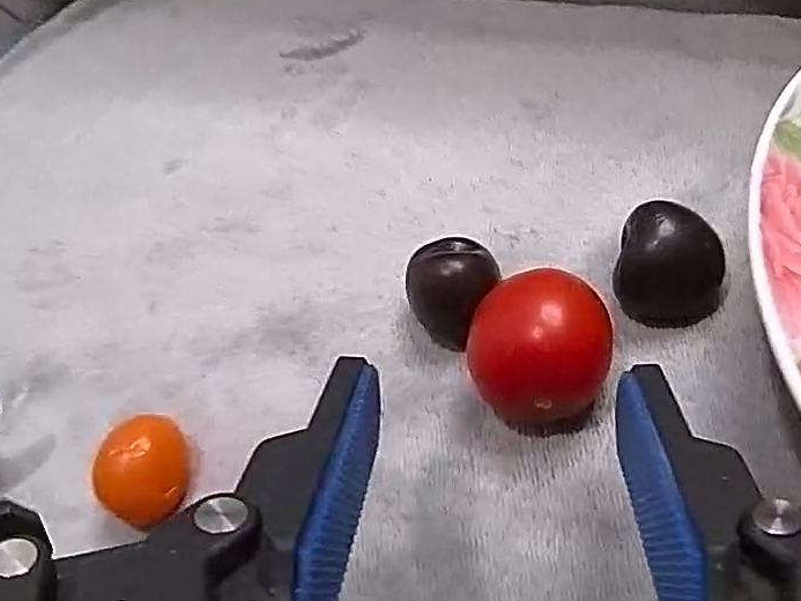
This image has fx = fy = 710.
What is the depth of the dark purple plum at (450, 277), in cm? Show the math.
True size ≈ 2.4 cm
Endpoints: (423, 329), (471, 239)
Size in the image = sqrt((471 - 423)^2 + (329 - 239)^2) = 102 px
Depth = focal length * true size / size in the image = 710 * 2.4 / 102 = 16.7 cm
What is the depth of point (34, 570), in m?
0.061
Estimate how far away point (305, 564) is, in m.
0.072
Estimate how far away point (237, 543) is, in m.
0.071
